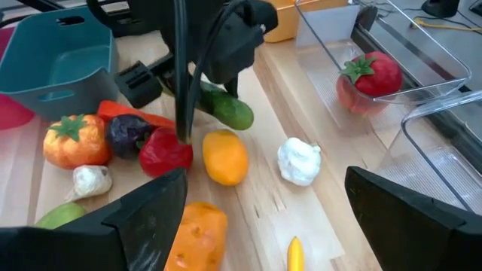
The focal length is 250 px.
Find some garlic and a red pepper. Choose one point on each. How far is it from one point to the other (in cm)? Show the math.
Garlic: pixel (298, 155), depth: about 29.9 cm
Red pepper: pixel (164, 155), depth: about 29.2 cm
Offset in the image plane: about 16.2 cm
Depth offset = 29.9 - 29.2 = 0.7 cm
Total distance = sqrt(offset in the image plane^2 + depth offset^2) = sqrt(16.2^2 + 0.7^2) = 16.2 cm
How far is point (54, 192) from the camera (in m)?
0.328
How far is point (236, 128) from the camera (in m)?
0.319
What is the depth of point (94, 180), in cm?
29.9
